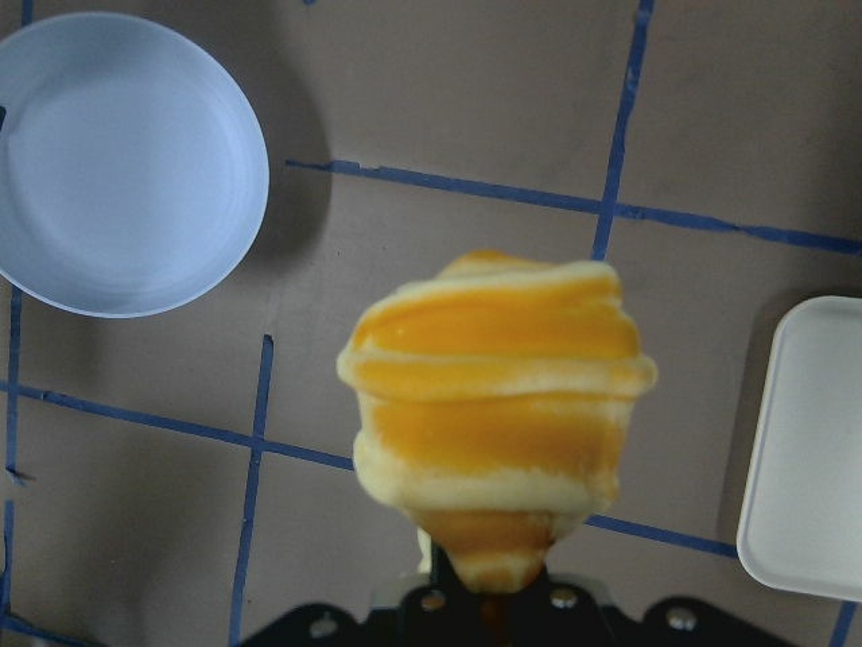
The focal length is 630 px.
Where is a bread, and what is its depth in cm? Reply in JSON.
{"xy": [492, 405], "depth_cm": 12.1}
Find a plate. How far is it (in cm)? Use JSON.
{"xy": [120, 163], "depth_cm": 51.2}
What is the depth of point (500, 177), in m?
0.47
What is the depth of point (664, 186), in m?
0.45
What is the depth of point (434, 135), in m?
0.47
